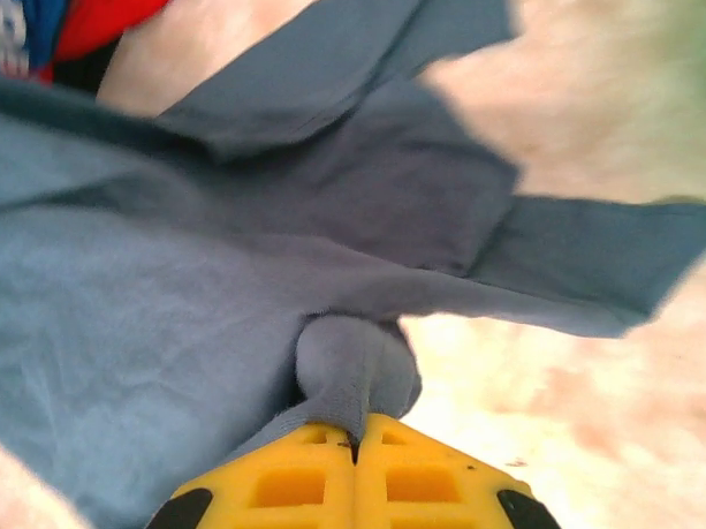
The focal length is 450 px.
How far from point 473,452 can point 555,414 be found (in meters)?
0.06

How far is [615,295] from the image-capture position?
306 millimetres

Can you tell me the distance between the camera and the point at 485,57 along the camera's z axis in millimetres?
368

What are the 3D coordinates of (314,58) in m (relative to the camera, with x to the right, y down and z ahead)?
(-0.032, -0.174, 0.384)

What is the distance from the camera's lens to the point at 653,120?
0.33 metres

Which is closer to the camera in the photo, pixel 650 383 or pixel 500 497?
pixel 500 497

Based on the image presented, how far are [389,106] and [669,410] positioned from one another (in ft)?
0.96

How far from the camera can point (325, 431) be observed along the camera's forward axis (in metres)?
0.08

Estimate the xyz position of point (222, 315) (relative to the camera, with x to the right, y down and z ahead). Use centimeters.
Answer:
(-8.5, 3.3, 29.5)

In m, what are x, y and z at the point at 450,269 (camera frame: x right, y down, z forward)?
(0.071, 0.003, 0.327)

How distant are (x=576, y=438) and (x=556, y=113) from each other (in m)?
0.24

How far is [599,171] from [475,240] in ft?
0.35

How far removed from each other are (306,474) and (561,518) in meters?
0.30

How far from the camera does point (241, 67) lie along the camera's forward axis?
15.71 inches

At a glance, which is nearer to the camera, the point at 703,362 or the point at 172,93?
the point at 703,362

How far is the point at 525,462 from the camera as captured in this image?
12.09 inches

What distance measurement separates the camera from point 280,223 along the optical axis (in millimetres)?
355

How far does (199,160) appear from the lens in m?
0.36

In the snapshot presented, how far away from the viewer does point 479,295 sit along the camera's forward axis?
0.981 feet

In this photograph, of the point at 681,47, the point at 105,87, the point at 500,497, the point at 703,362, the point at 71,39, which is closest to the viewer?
the point at 500,497

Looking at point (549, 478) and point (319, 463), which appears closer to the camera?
point (319, 463)

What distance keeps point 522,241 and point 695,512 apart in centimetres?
20.2

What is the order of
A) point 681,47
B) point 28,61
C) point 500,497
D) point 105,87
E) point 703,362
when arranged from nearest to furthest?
point 500,497, point 703,362, point 681,47, point 28,61, point 105,87
